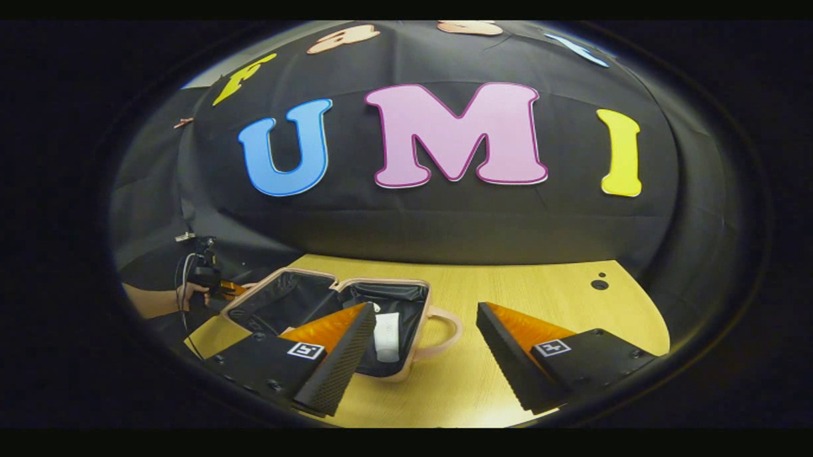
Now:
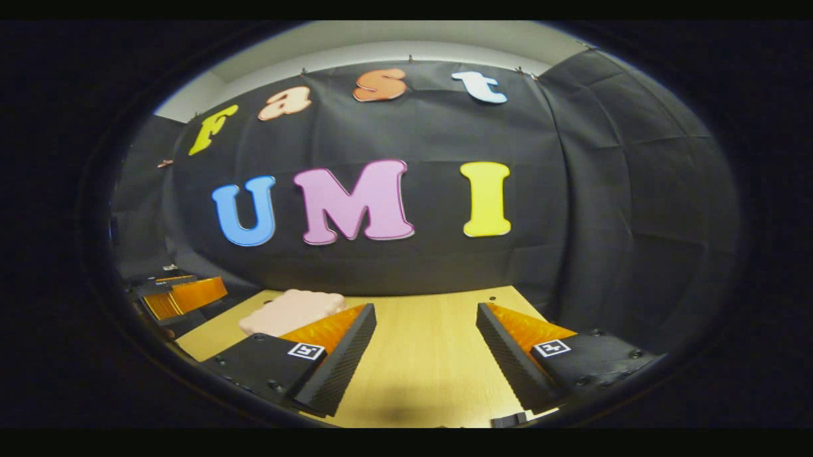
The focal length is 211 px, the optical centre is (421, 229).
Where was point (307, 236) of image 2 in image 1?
[381, 176]
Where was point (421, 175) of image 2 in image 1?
[554, 109]
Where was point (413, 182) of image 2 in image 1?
[546, 114]
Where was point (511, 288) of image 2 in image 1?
[616, 264]
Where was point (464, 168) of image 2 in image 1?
[601, 113]
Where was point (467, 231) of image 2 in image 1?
[604, 186]
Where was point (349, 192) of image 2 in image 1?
[459, 114]
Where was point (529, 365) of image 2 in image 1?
on the gripper
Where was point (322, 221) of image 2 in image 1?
[410, 153]
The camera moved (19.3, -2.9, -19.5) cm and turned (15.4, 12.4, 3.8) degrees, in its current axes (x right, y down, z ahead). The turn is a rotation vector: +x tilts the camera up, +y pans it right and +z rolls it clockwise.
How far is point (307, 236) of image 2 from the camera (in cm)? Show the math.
In image 1: (381, 176)
Lens distortion: too large to triangulate
Depth ≈ 63.1 cm
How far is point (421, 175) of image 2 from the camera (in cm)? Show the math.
In image 1: (554, 109)
Lens distortion: too large to triangulate
Depth ≈ 63.7 cm
